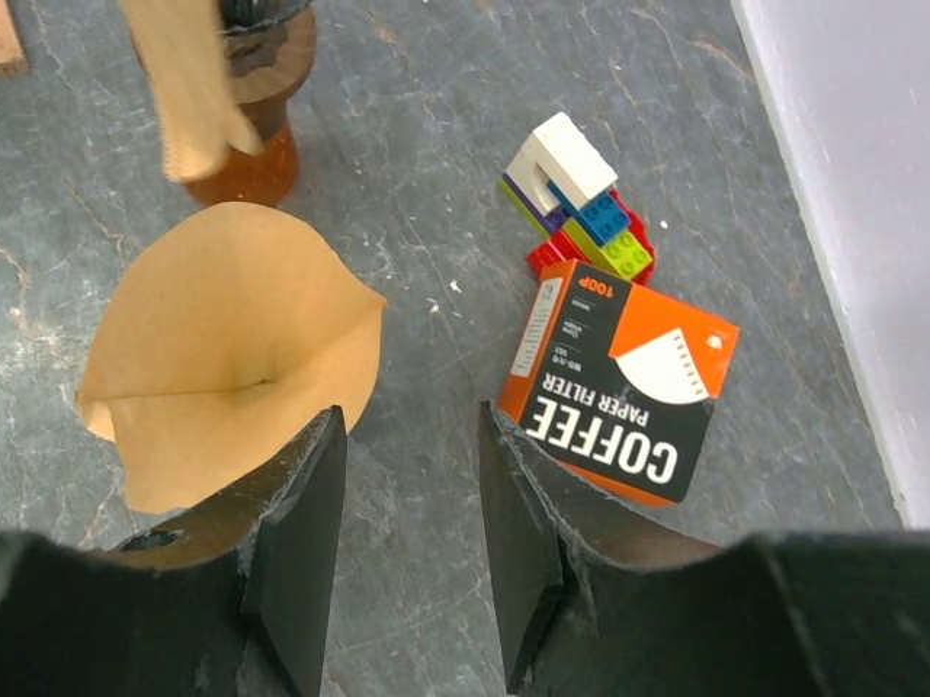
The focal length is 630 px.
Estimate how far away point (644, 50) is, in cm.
59.1
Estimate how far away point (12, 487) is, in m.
0.392
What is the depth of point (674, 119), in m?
0.578
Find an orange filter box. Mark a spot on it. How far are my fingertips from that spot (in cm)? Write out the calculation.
Where the fingertips would meet: at (411, 421), depth ~ 15.0 cm
Orange filter box: at (619, 363), depth ~ 42.4 cm
Ahead = object depth - fingertip depth = 42.4 - 15.0 = 27.4 cm
Right of the fingertips ~ 13.8 cm
Down from the fingertips ~ -0.8 cm
Distance = sqrt(ahead**2 + right**2 + down**2) = sqrt(27.4**2 + 13.8**2 + (-0.8)**2) = 30.7 cm
